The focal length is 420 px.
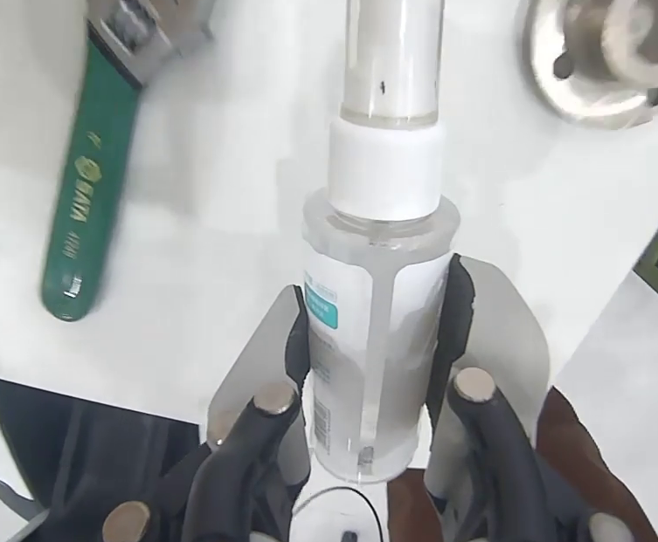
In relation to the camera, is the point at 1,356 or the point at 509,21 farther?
the point at 1,356

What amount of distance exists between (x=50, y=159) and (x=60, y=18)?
0.154ft

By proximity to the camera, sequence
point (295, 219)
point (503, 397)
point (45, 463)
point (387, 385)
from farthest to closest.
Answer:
point (45, 463) > point (295, 219) > point (387, 385) > point (503, 397)

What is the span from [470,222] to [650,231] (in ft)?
0.22

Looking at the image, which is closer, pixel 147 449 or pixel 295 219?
pixel 295 219

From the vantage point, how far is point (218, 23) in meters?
0.13

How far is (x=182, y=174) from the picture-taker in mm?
153

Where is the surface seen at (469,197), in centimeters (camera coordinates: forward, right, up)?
(14.1, 4.8, 2.6)

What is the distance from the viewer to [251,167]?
148mm

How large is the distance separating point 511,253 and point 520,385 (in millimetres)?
75

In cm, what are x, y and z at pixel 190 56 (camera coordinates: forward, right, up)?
(13.5, -4.2, 6.6)

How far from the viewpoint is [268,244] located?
0.529 feet

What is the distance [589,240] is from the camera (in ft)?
0.46

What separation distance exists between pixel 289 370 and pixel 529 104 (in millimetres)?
107

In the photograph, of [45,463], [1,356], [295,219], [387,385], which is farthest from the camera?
[45,463]

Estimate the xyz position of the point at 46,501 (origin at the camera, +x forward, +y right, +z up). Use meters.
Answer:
(0.696, -0.467, -0.378)

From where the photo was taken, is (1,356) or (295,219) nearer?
(295,219)

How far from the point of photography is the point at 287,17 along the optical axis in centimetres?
12.6

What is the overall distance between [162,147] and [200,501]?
0.12m

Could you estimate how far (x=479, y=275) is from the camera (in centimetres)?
10.2

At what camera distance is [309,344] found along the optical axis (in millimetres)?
111

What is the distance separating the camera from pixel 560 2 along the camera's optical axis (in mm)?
106

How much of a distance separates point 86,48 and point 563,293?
7.07 inches
